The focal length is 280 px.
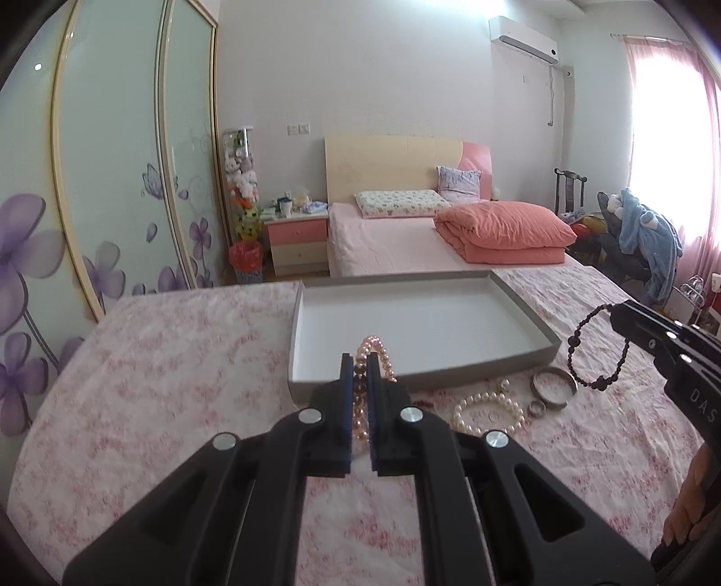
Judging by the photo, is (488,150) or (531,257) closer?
(531,257)

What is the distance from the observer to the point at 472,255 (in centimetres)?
125.2

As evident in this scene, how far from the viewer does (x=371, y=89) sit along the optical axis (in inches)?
70.35

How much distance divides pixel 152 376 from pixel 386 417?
0.35 meters

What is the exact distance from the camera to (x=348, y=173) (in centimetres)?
204.8

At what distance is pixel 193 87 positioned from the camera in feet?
4.00

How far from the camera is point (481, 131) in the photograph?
6.751 ft

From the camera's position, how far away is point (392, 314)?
1.294 ft

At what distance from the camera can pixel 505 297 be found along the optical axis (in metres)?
0.41

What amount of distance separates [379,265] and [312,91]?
161.5 cm

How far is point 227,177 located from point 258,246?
598 millimetres

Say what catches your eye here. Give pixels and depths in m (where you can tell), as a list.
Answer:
- open grey tray (419, 316): 0.391 m
- small ring (537, 408)
- silver cuff (554, 388): 0.257 m
- white pearl bracelet (489, 408)
- pink pearl bracelet (377, 350)

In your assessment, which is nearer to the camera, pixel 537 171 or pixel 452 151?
pixel 452 151

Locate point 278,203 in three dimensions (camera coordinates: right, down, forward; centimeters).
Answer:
(-62.5, -70.1, 200.2)

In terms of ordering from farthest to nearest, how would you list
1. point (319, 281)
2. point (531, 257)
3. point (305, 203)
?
point (305, 203) > point (531, 257) > point (319, 281)

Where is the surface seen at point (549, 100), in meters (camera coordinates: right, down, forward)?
(2.050, -2.087, 1.888)

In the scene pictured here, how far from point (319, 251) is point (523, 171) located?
222.6cm

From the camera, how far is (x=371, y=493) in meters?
0.18
